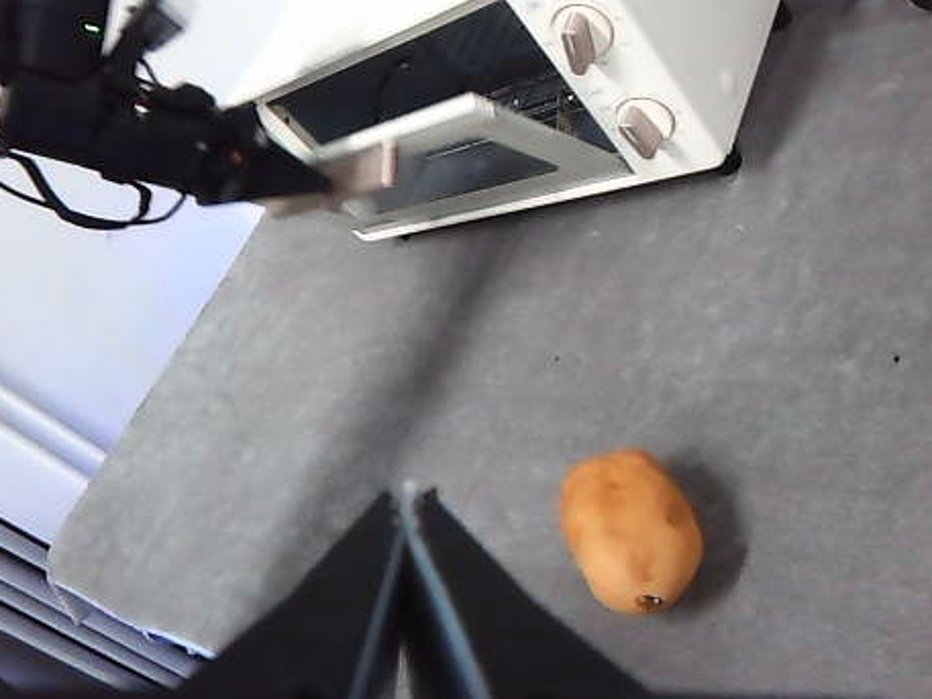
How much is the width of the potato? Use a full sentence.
Measured across, the potato comes to 6.1 cm.

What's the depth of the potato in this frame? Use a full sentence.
The range from the camera to the potato is 43.0 cm.

